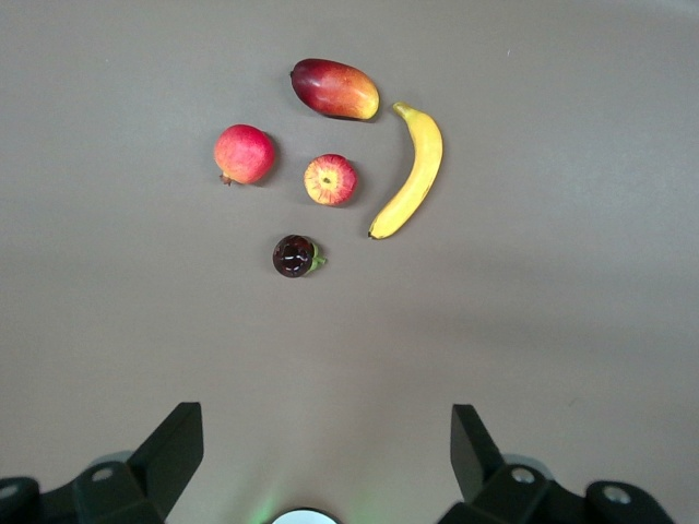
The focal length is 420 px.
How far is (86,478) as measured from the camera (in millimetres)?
103

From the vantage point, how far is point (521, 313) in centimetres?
64.0

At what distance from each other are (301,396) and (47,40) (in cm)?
65.6

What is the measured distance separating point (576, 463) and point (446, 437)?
21.4 centimetres

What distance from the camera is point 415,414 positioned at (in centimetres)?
68.3

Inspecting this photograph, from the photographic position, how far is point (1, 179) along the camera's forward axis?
0.656 m

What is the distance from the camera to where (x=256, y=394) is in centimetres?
69.6

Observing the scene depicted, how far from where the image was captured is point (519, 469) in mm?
107

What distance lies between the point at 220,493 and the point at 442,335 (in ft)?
1.573

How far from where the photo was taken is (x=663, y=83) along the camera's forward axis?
0.568 m

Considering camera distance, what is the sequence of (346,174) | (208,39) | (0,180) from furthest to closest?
(0,180)
(208,39)
(346,174)

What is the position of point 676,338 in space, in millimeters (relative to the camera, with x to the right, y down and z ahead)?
(487, 109, 631)

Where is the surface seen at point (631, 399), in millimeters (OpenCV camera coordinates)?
(434, 206, 653)

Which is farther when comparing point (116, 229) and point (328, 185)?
point (116, 229)

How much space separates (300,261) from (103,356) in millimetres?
392

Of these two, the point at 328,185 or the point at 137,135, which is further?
the point at 137,135

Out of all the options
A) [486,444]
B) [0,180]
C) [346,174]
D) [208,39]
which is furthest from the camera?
[0,180]

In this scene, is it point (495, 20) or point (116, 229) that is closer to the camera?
point (495, 20)

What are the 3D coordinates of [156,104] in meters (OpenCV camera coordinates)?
(-0.289, -0.240, 0.619)

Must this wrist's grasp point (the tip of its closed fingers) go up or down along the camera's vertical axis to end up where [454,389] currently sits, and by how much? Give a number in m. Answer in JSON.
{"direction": "down", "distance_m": 0.132}

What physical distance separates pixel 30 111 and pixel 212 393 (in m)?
0.517

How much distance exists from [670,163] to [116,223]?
0.819 m

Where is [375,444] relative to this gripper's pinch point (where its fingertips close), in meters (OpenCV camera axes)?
(0.047, 0.232, 0.533)

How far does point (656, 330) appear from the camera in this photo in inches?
24.81

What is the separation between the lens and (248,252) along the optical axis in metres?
0.652

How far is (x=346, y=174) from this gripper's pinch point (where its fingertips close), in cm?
43.6

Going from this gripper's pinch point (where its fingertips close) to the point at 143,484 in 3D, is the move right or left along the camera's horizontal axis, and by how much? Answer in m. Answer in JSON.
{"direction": "left", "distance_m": 0.045}
